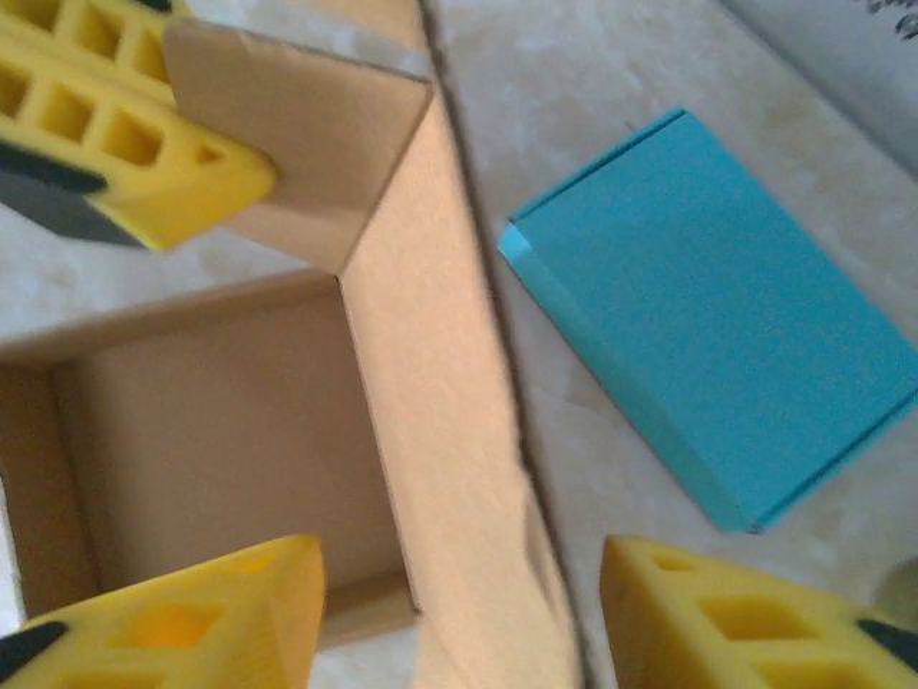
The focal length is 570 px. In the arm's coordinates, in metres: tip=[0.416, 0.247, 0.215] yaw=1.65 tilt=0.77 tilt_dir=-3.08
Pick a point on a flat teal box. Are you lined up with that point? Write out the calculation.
Flat teal box: pixel (719, 317)
Spot straight below the gripper: (451, 545)
Offset right in the picture ≈ 0.136 m
Offset up in the picture ≈ 0.110 m
Picture right, in the arm's axes = (cos(yaw), sin(yaw)) = (cos(1.65), sin(1.65)) = (-0.079, 0.997)
Picture up, in the arm's axes = (-sin(yaw), cos(yaw)) = (-0.997, -0.079)
Move = offset right × picture right + offset up × picture up = 0.136 × (-0.079, 0.997) + 0.110 × (-0.997, -0.079) = (-0.120, 0.127) m
Target = tip + move = (0.416, 0.247) + (-0.120, 0.127) = (0.296, 0.374) m
Distance to move = √((-0.120)² + 0.127²) = 0.175 m
Lined up (within 0.02 m)? 0.175 ≥ 0.02, so no
